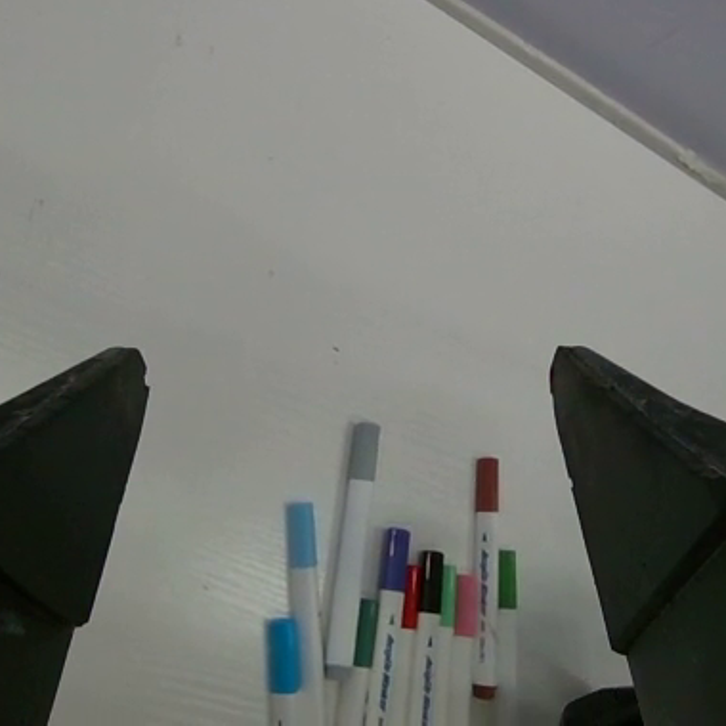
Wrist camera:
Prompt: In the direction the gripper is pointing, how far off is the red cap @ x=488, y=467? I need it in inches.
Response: Approximately 4.0 inches

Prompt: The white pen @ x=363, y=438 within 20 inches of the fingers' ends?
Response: Yes

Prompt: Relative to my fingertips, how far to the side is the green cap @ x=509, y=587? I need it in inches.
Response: Right: 3.1 inches

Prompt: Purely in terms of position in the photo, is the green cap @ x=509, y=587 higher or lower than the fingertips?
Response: Lower

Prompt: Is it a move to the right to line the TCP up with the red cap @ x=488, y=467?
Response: Yes

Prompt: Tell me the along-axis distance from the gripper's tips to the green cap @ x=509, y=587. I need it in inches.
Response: Approximately 1.7 inches

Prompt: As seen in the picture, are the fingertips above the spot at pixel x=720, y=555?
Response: Yes

